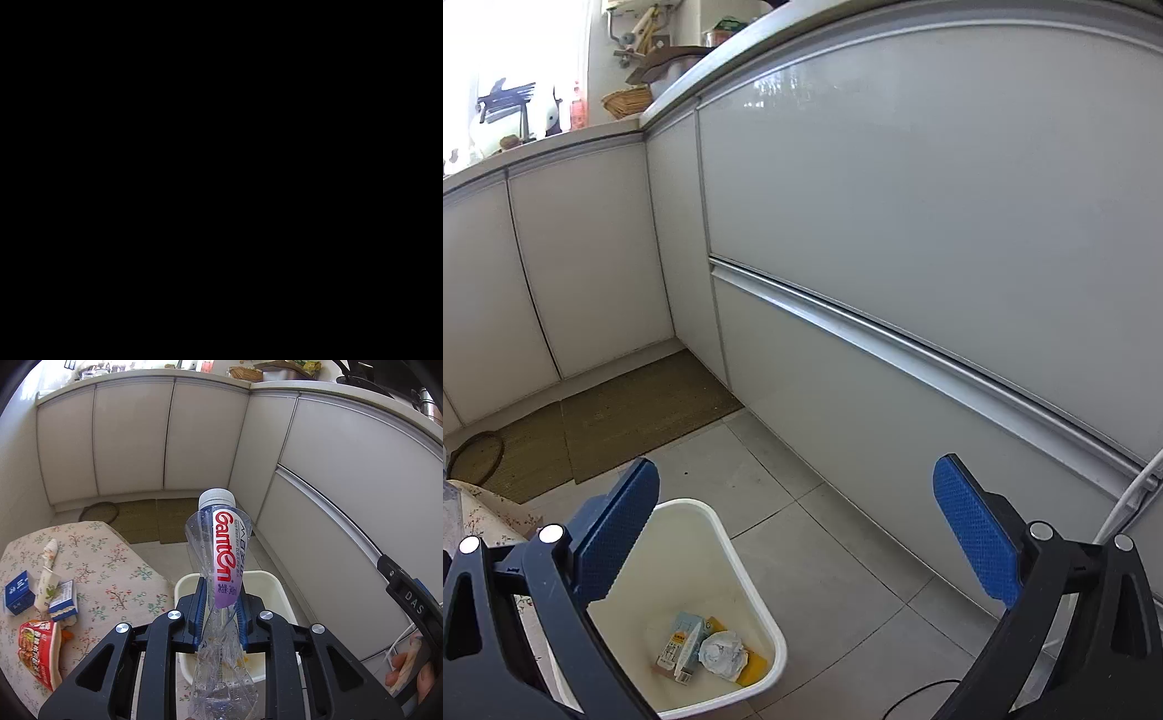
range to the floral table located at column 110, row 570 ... 30.0 cm
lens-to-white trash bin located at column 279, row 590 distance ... 34.5 cm
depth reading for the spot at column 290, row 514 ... 58.6 cm
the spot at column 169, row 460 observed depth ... 81.7 cm
